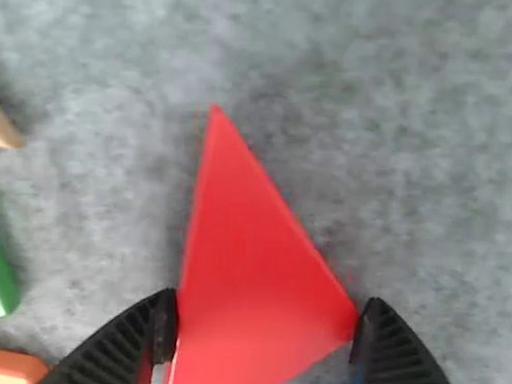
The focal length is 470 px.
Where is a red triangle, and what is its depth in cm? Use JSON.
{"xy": [264, 309], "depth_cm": 11.2}
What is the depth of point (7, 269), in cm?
11.9
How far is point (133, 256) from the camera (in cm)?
11.6
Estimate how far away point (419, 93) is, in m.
0.10
